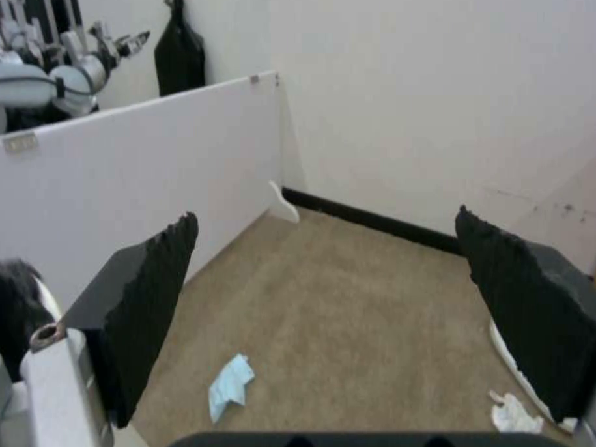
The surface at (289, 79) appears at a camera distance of 1.256 m.
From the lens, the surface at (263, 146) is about 1.228 m away.
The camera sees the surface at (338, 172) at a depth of 1.263 m.
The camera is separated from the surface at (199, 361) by 0.755 m.
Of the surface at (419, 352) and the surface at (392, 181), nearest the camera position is the surface at (419, 352).
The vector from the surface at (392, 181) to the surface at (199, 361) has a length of 0.805 m.
